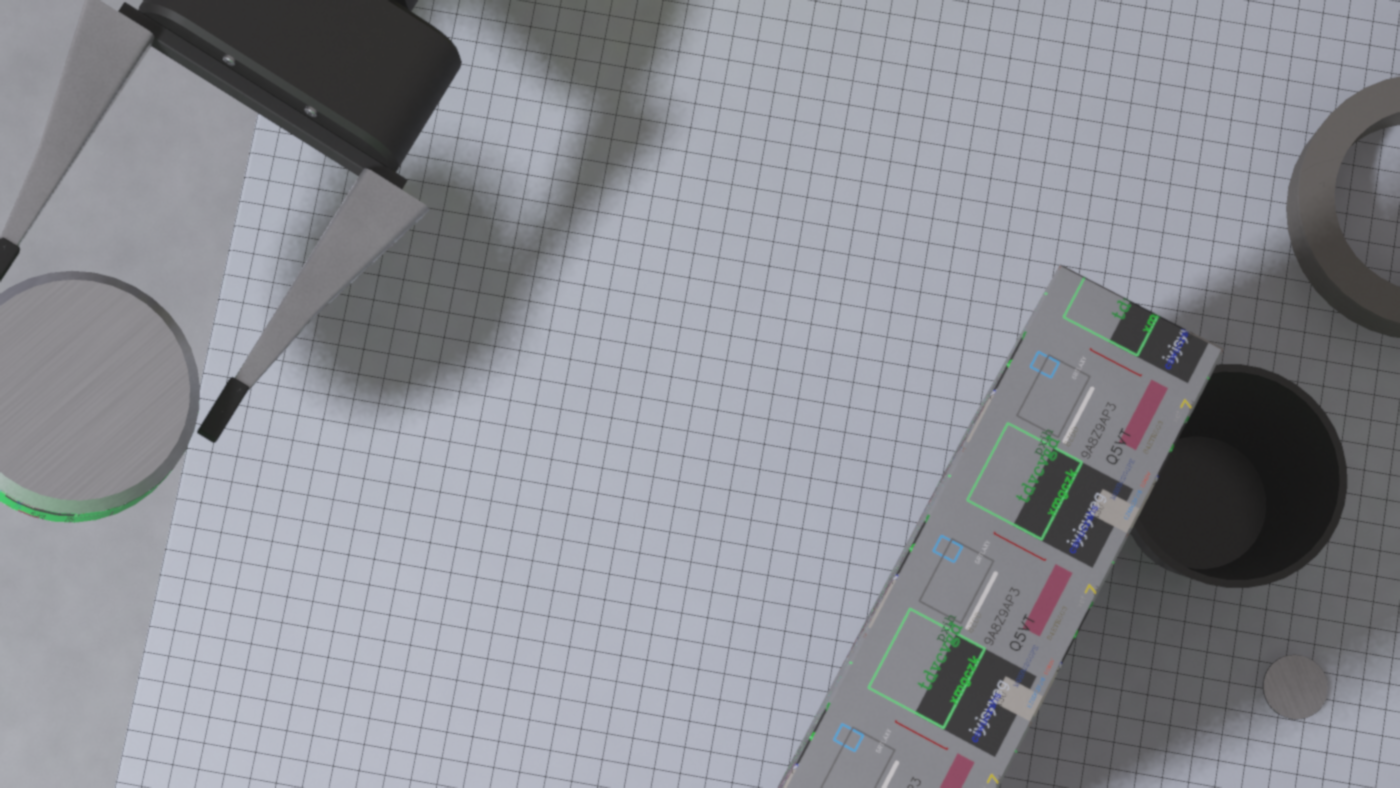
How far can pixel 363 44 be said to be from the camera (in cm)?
98.5

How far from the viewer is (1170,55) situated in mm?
1125

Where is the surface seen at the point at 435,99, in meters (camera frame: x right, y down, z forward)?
(-0.097, -0.108, 1.000)

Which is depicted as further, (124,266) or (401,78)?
(124,266)

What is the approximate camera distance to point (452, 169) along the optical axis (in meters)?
1.117

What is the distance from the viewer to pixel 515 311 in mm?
1106

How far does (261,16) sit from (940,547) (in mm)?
337

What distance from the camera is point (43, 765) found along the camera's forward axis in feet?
6.182

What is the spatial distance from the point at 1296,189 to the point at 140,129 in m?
1.088

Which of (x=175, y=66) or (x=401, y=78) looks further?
(x=175, y=66)

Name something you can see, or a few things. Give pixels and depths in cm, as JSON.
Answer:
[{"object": "cup", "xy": [1246, 484], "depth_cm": 108.9}]

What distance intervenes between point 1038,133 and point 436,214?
0.249 m

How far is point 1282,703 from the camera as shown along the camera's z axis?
3.526 feet

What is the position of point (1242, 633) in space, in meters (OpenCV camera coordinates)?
(0.215, 0.095, 1.082)

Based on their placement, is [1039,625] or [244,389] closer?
[1039,625]

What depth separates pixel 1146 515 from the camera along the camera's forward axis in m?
1.086

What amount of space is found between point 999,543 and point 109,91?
1.220 feet

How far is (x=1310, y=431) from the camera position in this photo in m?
1.032
